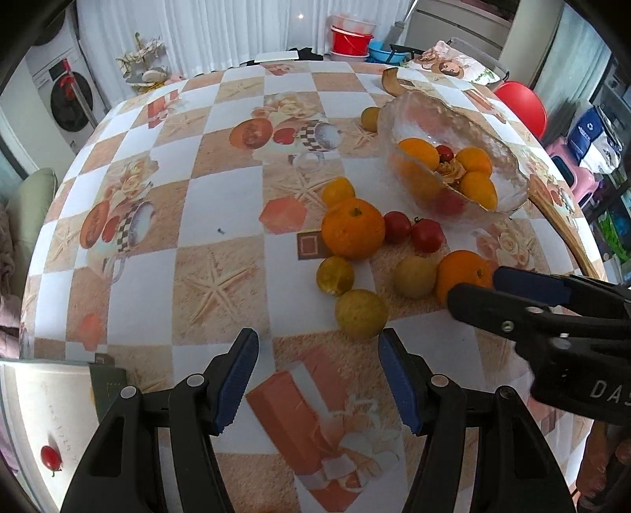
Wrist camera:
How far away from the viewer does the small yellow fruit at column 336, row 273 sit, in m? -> 0.126 m.
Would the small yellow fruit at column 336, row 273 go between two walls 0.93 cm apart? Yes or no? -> No.
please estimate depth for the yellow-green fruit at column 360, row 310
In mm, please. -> 117 mm.
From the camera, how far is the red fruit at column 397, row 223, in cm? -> 14.0 cm.
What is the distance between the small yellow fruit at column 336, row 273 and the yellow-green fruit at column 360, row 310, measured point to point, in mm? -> 23 mm.
